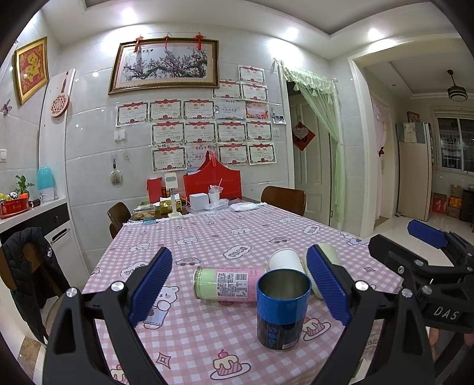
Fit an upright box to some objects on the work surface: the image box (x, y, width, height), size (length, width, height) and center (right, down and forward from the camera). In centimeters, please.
blue metal can: [257, 269, 54, 81]; [6.4, 6.1, 11.1]; [5.8, 16.3, 19.7] cm

